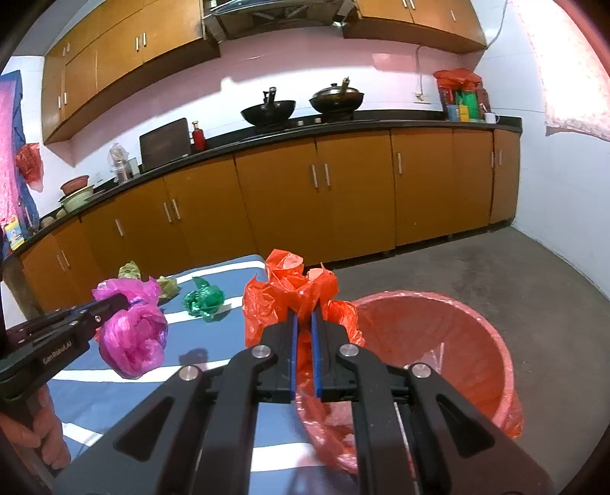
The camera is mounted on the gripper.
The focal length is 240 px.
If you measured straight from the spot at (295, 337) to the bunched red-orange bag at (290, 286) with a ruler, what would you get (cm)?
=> 4.0 centimetres
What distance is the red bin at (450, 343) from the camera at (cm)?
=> 29.9 centimetres
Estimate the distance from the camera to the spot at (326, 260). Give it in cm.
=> 125.8 centimetres
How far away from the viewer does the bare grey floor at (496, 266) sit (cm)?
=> 99.5 centimetres
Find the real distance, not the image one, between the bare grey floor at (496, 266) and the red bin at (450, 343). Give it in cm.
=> 110.5 centimetres
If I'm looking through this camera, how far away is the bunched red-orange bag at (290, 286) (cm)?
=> 13.0 centimetres
